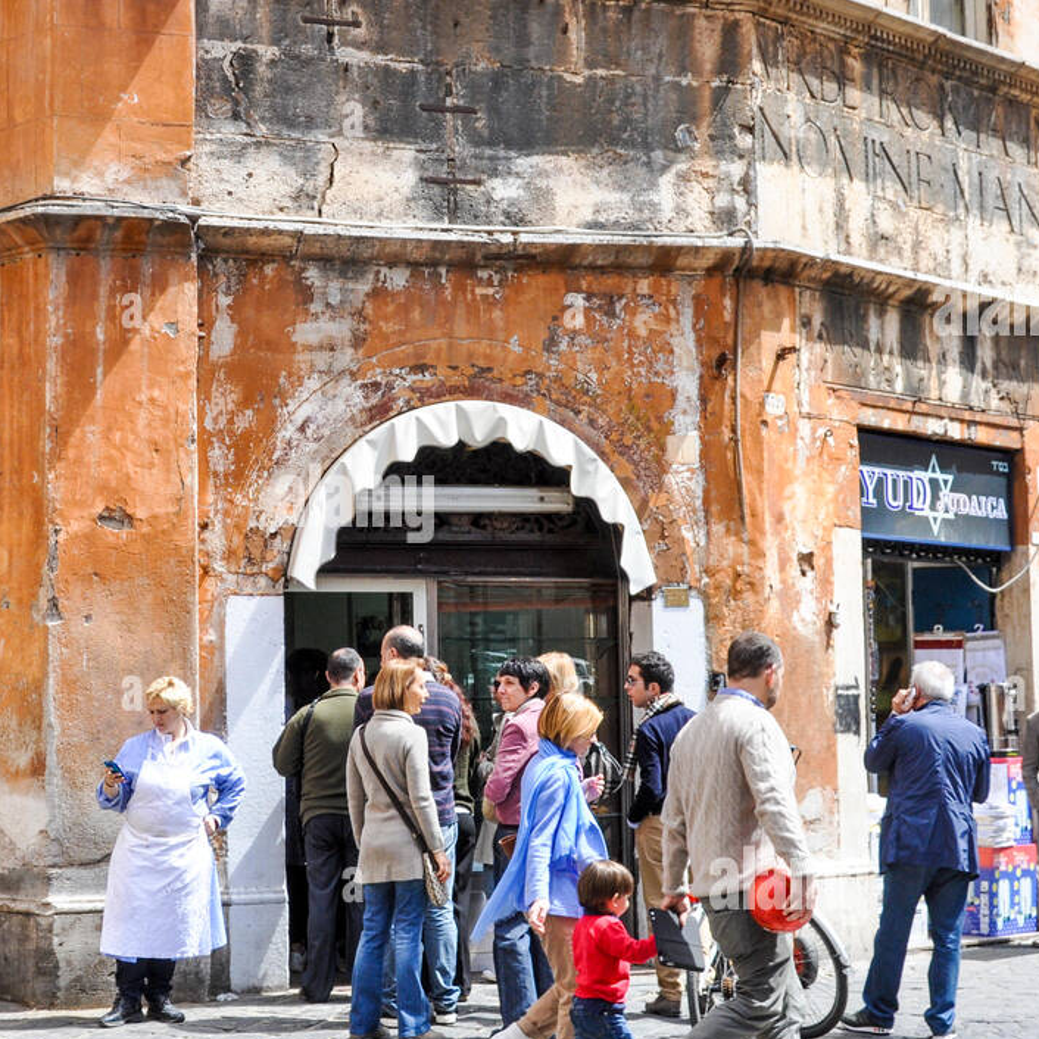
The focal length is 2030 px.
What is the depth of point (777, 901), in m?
6.520
